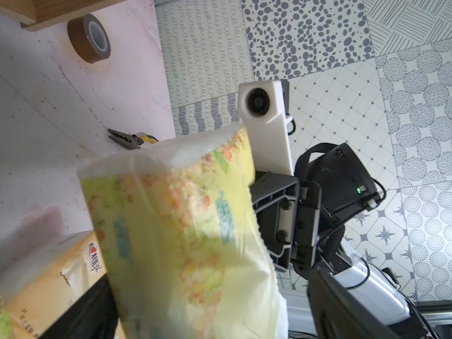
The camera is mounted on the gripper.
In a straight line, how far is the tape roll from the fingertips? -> From the fingertips, the distance to the tape roll comes to 34.3cm.
